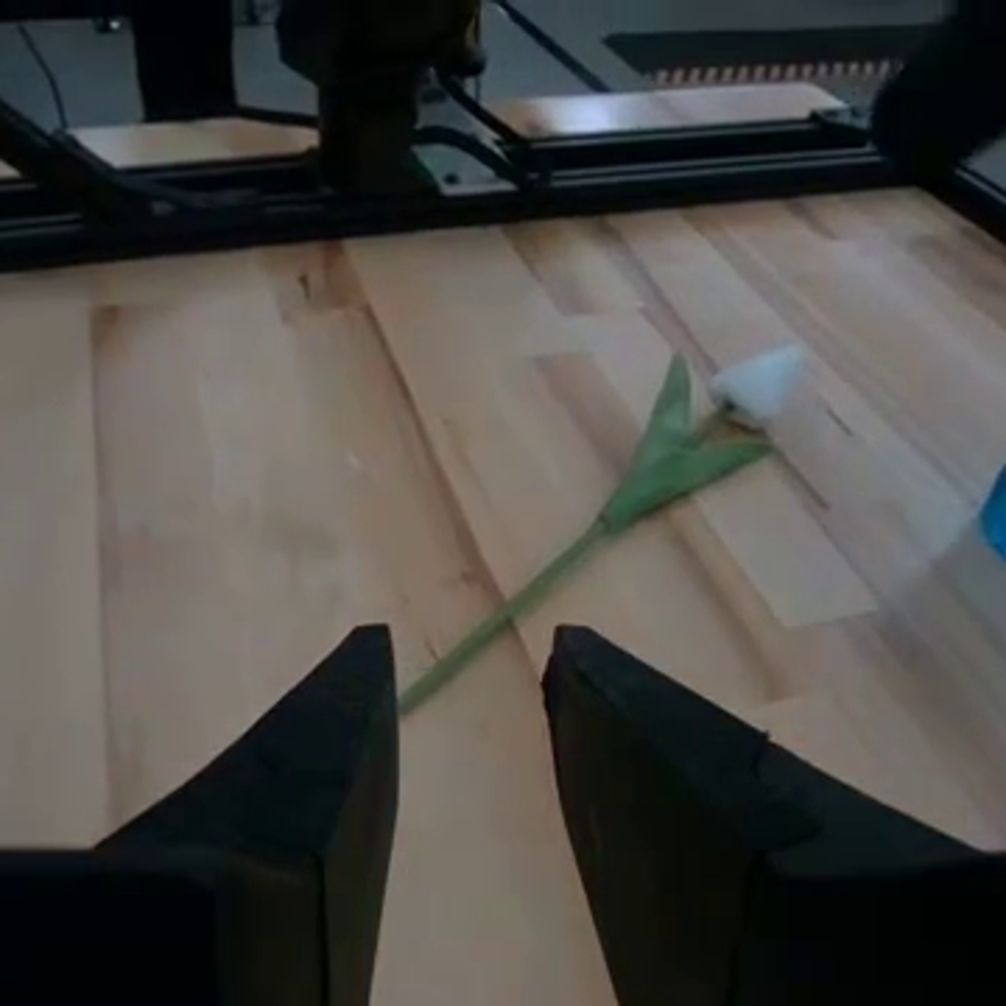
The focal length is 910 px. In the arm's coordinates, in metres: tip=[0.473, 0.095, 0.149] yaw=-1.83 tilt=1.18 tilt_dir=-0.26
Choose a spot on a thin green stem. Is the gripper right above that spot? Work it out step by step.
Thin green stem: pixel (537, 588)
Where the gripper would land: below the picture
Offset right in the picture ≈ 0.040 m
Offset up in the picture ≈ 0.150 m
Picture right, in the arm's axes = (cos(yaw), sin(yaw)) = (cos(-1.83), sin(-1.83)) = (-0.256, -0.967)
Picture up, in the arm's axes = (-sin(yaw), cos(yaw)) = (0.967, -0.256)
Move = offset right × picture right + offset up × picture up = 0.040 × (-0.256, -0.967) + 0.150 × (0.967, -0.256) = (0.135, -0.077) m
New position = tip + move = (0.473, 0.095) + (0.135, -0.077) = (0.608, 0.018) m
Distance to move = √(0.135² + (-0.077)²) = 0.155 m
Lined up (within 0.02 m)? 0.155 ≥ 0.02, so no
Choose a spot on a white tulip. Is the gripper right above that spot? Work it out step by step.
White tulip: pixel (755, 387)
Where the gripper would land: below the picture
Offset right in the picture ≈ 0.141 m
Offset up in the picture ≈ 0.247 m
Picture right, in the arm's axes = (cos(yaw), sin(yaw)) = (cos(-1.83), sin(-1.83)) = (-0.256, -0.967)
Picture up, in the arm's axes = (-sin(yaw), cos(yaw)) = (0.967, -0.256)
Move = offset right × picture right + offset up × picture up = 0.141 × (-0.256, -0.967) + 0.247 × (0.967, -0.256) = (0.203, -0.200) m
New position = tip + move = (0.473, 0.095) + (0.203, -0.200) = (0.676, -0.105) m
Distance to move = √(0.203² + (-0.200)²) = 0.285 m
Lined up (within 0.02 m)? 0.285 ≥ 0.02, so no
